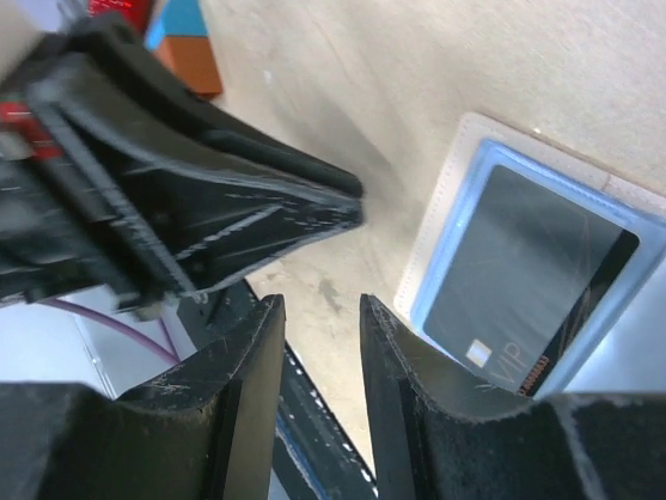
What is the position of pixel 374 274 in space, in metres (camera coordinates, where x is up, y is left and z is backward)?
(-0.013, -0.022, -0.251)

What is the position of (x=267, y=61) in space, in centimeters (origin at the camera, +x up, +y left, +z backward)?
(11.0, 3.9, -27.3)

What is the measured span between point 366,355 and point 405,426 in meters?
0.06

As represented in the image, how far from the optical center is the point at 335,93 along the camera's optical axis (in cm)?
23.9

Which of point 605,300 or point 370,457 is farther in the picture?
point 370,457

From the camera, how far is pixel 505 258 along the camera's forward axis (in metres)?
0.18

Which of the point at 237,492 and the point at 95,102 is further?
the point at 95,102

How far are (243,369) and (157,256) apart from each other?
0.344ft

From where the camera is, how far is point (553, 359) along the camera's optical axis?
0.17m

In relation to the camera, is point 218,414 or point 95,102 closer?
point 218,414

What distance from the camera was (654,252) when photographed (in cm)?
14.6

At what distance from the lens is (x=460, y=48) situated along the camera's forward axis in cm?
18.3

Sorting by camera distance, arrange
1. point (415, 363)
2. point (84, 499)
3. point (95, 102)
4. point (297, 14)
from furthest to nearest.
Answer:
point (297, 14), point (95, 102), point (415, 363), point (84, 499)

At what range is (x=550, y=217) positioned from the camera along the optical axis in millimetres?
161

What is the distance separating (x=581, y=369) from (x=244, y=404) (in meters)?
0.14

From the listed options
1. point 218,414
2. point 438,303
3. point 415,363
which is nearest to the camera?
point 218,414

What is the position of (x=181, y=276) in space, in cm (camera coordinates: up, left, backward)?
(-1.1, 6.1, -18.6)

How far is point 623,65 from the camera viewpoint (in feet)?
0.48

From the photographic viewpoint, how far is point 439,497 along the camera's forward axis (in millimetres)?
59

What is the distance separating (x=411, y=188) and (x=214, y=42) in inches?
7.18

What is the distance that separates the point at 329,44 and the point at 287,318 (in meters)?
0.18

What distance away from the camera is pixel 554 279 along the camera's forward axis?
0.543 feet

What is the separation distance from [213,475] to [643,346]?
151mm
